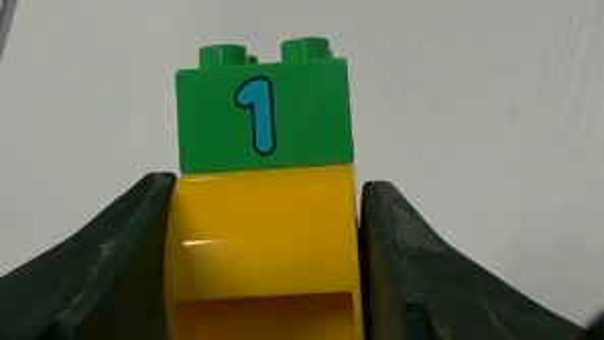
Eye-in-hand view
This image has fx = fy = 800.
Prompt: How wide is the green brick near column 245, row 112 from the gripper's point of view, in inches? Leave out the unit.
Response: 0.7

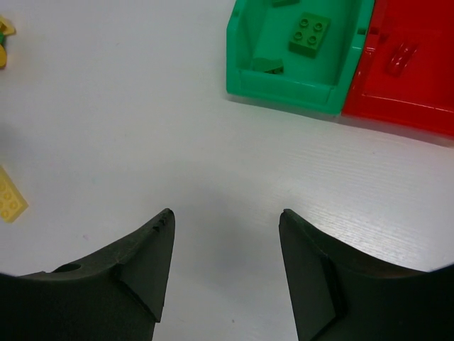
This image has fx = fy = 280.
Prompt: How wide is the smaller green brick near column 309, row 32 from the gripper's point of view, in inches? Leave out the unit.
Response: 1.3

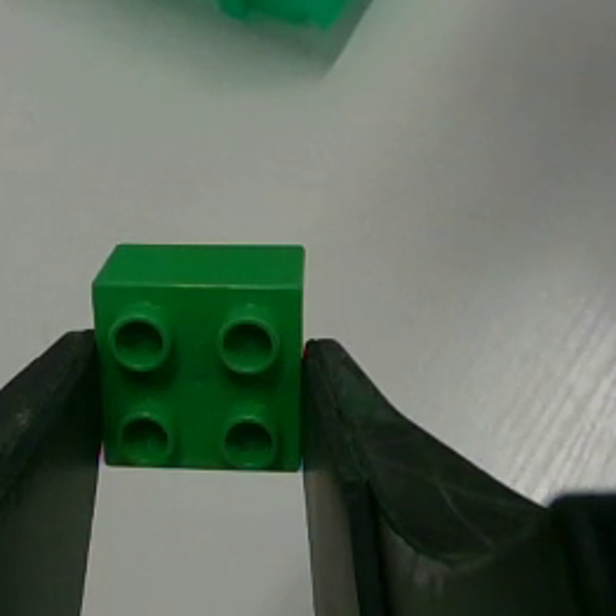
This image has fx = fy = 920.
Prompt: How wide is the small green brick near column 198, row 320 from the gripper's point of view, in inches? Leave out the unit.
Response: 1.2

